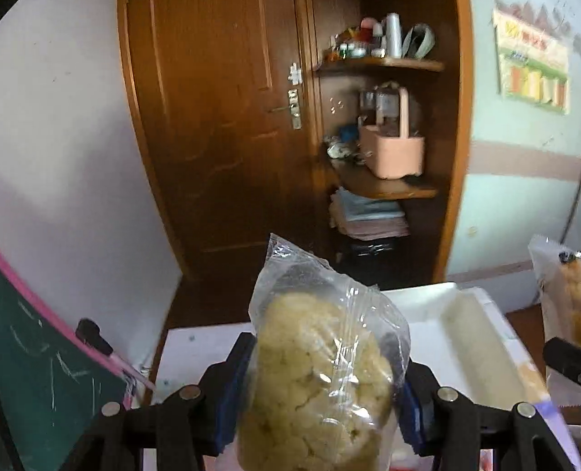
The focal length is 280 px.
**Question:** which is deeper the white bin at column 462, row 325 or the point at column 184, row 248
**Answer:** The point at column 184, row 248.

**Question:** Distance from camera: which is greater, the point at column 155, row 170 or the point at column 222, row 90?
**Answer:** The point at column 155, row 170.

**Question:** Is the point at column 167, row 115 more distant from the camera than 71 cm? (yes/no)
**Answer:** Yes.

